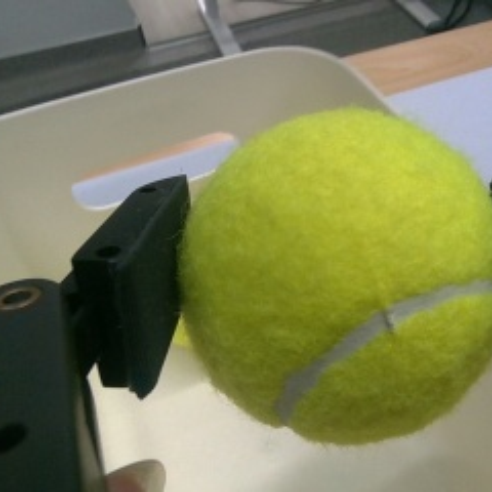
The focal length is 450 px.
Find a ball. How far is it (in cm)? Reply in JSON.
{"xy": [345, 277], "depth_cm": 5.7}
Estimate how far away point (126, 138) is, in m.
0.202
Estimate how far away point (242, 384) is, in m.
0.068
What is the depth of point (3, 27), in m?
1.412
